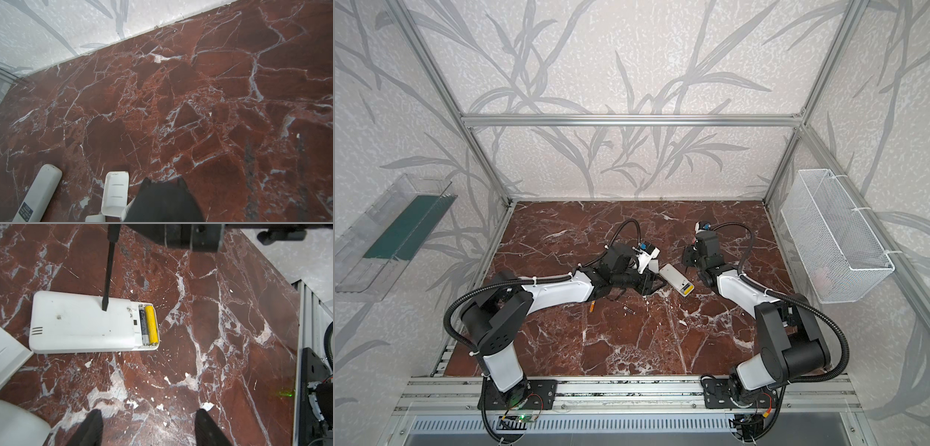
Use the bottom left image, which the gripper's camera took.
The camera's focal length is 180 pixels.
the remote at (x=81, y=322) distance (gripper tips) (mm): 111
